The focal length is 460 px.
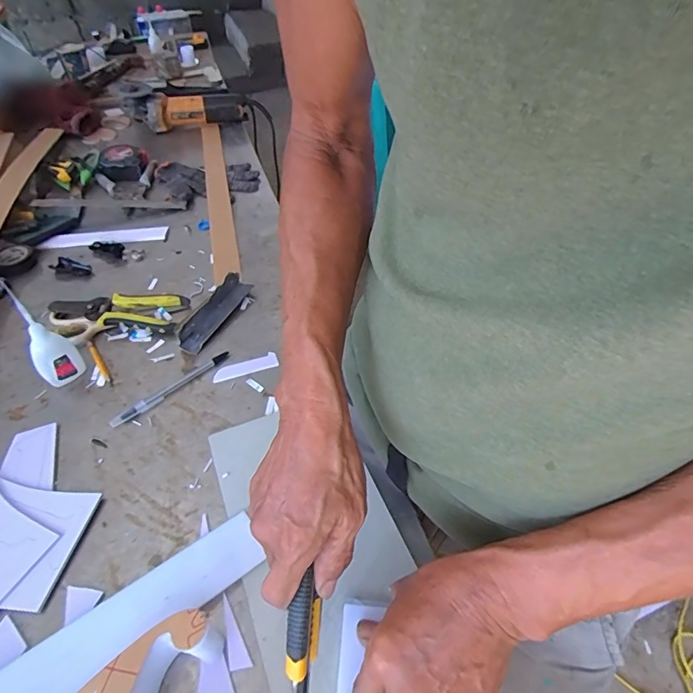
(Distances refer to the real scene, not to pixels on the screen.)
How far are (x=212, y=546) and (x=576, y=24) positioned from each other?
420mm

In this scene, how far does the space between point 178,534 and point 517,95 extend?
1.379ft

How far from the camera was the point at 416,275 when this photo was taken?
0.291m

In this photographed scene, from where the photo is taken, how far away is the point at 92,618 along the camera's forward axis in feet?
1.177

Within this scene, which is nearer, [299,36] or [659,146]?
[659,146]

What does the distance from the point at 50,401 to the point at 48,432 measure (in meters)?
0.047

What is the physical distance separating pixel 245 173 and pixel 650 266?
861mm

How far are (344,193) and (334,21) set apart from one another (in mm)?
122

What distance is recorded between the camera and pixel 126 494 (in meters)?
0.445

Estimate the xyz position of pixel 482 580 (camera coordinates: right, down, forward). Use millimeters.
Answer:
(85, 146, 289)

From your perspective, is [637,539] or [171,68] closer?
[637,539]

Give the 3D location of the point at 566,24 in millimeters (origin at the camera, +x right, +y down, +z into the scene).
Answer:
(68, -100, 143)

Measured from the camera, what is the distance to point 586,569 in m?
0.263

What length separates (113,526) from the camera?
1.390 ft

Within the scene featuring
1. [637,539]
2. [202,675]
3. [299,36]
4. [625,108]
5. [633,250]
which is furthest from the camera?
[202,675]

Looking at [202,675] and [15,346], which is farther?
[15,346]

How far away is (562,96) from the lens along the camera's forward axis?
0.156 metres

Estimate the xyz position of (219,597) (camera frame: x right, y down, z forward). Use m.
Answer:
(-0.104, 0.206, 0.378)

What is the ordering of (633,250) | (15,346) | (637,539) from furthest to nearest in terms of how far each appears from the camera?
(15,346), (637,539), (633,250)

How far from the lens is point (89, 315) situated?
0.608 metres

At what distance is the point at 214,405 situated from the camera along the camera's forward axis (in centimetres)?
51.8

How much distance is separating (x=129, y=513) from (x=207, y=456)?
0.278 feet

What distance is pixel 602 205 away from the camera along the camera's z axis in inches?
7.05
